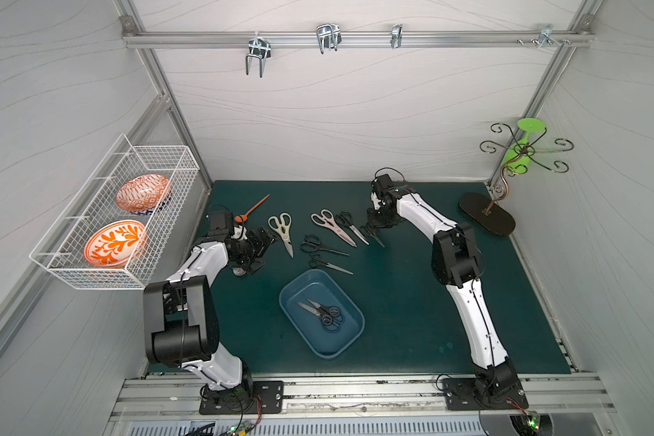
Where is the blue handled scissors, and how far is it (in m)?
(336, 324), 0.861 m
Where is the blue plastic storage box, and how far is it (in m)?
(316, 285), 0.942 m
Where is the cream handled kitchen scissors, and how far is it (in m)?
(282, 224), 1.094 m
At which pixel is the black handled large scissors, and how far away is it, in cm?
(326, 314), 87.3 cm
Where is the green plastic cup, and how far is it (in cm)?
(518, 158), 89.8 cm
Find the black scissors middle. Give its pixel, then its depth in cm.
(311, 244), 104.6 cm
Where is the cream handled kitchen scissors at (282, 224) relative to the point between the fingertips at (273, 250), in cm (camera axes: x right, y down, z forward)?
-0.4, -7.5, 16.5
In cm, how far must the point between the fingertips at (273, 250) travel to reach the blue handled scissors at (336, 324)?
29.0
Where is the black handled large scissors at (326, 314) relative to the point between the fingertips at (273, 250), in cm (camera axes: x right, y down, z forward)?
16.6, 17.8, -5.5
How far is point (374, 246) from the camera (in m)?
1.048
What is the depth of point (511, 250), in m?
1.040
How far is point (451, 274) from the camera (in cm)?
66.6
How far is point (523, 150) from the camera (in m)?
0.878
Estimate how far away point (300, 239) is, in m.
1.057
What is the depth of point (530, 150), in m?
0.878
